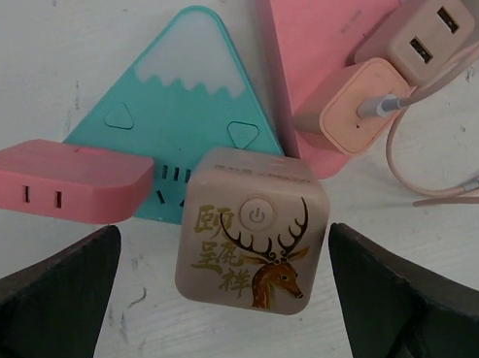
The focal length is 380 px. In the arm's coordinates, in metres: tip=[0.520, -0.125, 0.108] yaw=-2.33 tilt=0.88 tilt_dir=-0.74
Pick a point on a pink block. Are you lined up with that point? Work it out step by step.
Pink block: at (85, 184)
Where the gripper would land if lowered straight down: (225, 228)
Offset right in the picture ≈ -0.053 m
Offset up in the picture ≈ 0.017 m
Picture right, in the arm's axes = (cos(yaw), sin(yaw)) = (cos(-2.33), sin(-2.33)) = (-0.688, -0.725)
Picture up, in the arm's axes = (-sin(yaw), cos(yaw)) = (0.725, -0.688)
Move = offset right · picture right + offset up · picture up = -0.053 · (-0.688, -0.725) + 0.017 · (0.725, -0.688) = (0.049, 0.027) m
Target = tip + move = (0.520, -0.125) + (0.049, 0.027) = (0.569, -0.098) m
Length of the move = √(0.049² + 0.027²) = 0.056 m
Lined up (within 0.02 m)? 0.056 ≥ 0.02, so no
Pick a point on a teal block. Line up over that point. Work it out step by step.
Teal block: at (185, 100)
Where the gripper would land if lowered straight down: (225, 228)
Offset right in the picture ≈ -0.023 m
Offset up in the picture ≈ 0.059 m
Picture right, in the arm's axes = (cos(yaw), sin(yaw)) = (cos(-2.33), sin(-2.33)) = (-0.688, -0.725)
Picture up, in the arm's axes = (-sin(yaw), cos(yaw)) = (0.725, -0.688)
Move = offset right · picture right + offset up · picture up = -0.023 · (-0.688, -0.725) + 0.059 · (0.725, -0.688) = (0.059, -0.024) m
Target = tip + move = (0.520, -0.125) + (0.059, -0.024) = (0.579, -0.149) m
Length of the move = √(0.059² + (-0.024)²) = 0.064 m
Lined up before the move (within 0.02 m)? 0.064 ≥ 0.02, so no
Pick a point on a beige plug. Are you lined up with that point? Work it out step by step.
Beige plug: at (420, 36)
Where the gripper would land if lowered straight down: (225, 228)
Offset right in the picture ≈ 0.082 m
Offset up in the picture ≈ 0.081 m
Picture right, in the arm's axes = (cos(yaw), sin(yaw)) = (cos(-2.33), sin(-2.33)) = (-0.688, -0.725)
Picture up, in the arm's axes = (-sin(yaw), cos(yaw)) = (0.725, -0.688)
Move = offset right · picture right + offset up · picture up = 0.082 · (-0.688, -0.725) + 0.081 · (0.725, -0.688) = (0.002, -0.115) m
Target = tip + move = (0.520, -0.125) + (0.002, -0.115) = (0.522, -0.240) m
Length of the move = √(0.002² + (-0.115)²) = 0.115 m
Lined up (within 0.02 m)? 0.115 ≥ 0.02, so no
